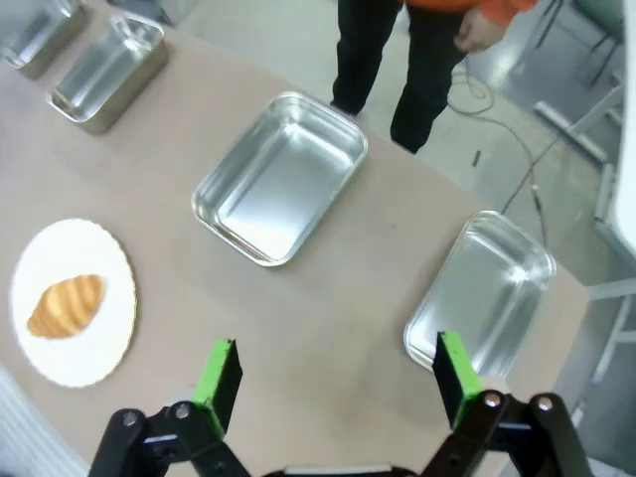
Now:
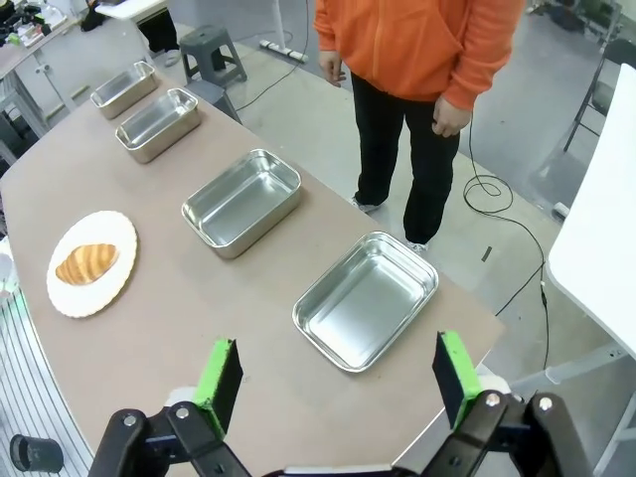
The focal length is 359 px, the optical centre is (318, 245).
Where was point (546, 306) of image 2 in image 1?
[540, 211]
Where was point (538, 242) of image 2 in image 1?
[524, 144]
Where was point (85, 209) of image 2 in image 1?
[34, 219]
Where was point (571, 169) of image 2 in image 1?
[546, 66]
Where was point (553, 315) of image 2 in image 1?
[548, 221]
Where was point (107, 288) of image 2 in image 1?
[109, 341]
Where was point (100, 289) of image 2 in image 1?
[99, 342]
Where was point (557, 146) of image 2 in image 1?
[530, 42]
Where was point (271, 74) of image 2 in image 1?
out of view
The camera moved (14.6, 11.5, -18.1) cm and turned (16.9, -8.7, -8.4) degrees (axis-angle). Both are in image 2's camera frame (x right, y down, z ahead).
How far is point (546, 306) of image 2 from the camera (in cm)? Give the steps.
Same point in image 1: (540, 211)
Lens distortion: too large to triangulate
Depth ≈ 137.7 cm
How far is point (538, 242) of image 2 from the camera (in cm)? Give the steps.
Same point in image 1: (524, 144)
Lens distortion: too large to triangulate
Depth ≈ 153.6 cm
